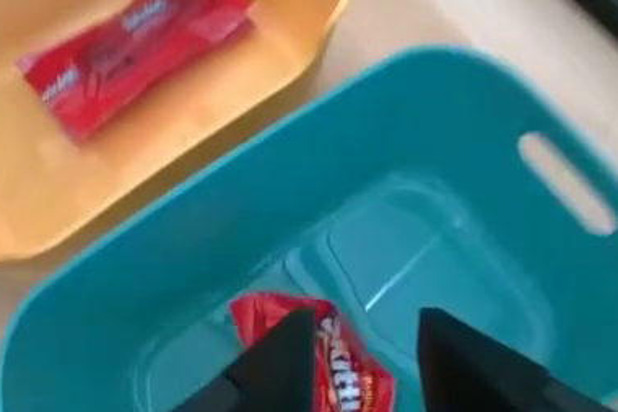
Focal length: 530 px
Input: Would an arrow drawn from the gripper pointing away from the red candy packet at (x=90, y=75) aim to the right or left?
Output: right
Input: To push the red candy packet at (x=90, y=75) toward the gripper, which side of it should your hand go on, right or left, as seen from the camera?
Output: left
